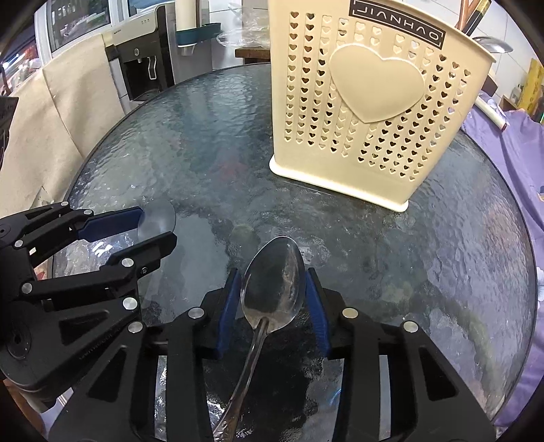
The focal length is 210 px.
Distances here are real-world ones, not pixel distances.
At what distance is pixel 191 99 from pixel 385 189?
0.32 m

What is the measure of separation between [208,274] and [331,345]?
0.09 metres

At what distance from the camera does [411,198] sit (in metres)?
0.18

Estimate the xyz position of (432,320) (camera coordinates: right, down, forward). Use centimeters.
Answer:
(12.2, 7.6, 10.9)

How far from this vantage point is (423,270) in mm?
133

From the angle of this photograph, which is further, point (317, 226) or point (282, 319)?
point (317, 226)

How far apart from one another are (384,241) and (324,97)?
0.379 feet

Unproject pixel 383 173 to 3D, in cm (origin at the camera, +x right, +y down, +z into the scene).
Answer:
(8.6, -3.6, 14.3)

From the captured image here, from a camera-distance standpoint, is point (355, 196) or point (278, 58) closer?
point (278, 58)

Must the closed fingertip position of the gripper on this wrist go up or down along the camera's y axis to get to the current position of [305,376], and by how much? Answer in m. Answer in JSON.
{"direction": "down", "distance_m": 0.055}

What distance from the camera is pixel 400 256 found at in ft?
0.46

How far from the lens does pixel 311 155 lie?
158mm

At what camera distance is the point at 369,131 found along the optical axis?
0.12 metres

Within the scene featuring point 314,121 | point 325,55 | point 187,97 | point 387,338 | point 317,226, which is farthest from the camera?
point 187,97

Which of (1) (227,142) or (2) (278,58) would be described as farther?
(1) (227,142)

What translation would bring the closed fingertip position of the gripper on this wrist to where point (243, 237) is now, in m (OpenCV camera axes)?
(-0.021, -0.023, 0.020)

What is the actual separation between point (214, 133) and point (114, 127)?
21.3 centimetres

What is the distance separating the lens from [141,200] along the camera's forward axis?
16.8 cm

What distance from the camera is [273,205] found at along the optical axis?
0.17m

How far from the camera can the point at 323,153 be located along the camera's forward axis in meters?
0.15

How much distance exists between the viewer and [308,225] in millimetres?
156

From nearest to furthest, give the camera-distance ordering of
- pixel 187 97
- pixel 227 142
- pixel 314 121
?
pixel 314 121 → pixel 227 142 → pixel 187 97

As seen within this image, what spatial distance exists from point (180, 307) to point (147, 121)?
0.29 metres

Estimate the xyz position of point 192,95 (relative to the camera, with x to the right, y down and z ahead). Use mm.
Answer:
(-140, -219, 306)

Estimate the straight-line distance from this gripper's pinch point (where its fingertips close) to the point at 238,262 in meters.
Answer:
0.03

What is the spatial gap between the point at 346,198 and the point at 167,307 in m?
0.16

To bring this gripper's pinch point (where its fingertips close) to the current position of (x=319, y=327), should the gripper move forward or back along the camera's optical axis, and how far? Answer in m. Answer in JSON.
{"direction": "back", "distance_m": 0.050}
